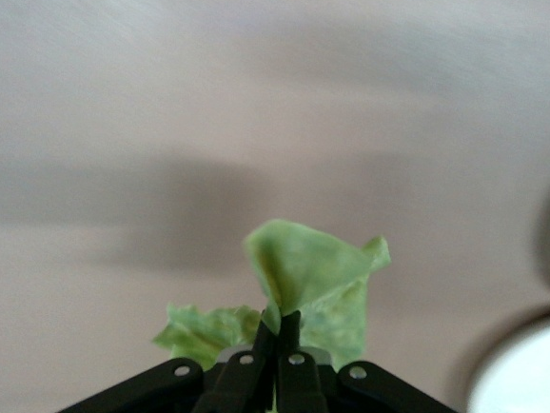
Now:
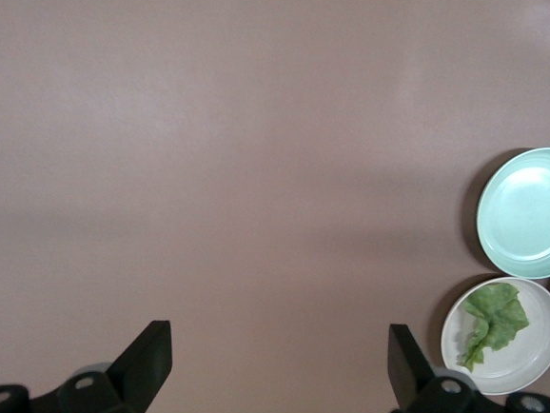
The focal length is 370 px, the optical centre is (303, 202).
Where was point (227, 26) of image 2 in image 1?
out of view
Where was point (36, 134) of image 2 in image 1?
out of view
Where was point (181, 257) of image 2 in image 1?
[19, 303]
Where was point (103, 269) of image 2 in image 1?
out of view
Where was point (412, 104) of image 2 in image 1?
out of view
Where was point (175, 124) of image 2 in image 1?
out of view
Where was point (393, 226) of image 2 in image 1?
[420, 240]
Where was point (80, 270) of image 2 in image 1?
out of view
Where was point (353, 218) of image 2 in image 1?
[350, 228]
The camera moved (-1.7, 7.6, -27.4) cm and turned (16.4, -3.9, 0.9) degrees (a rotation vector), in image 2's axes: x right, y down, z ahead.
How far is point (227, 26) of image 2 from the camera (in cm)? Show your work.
In image 1: out of view, so can't triangulate
Depth by eye ≈ 48.4 cm
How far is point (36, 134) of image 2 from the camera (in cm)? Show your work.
In image 1: out of view, so can't triangulate
Depth by eye ≈ 48.5 cm
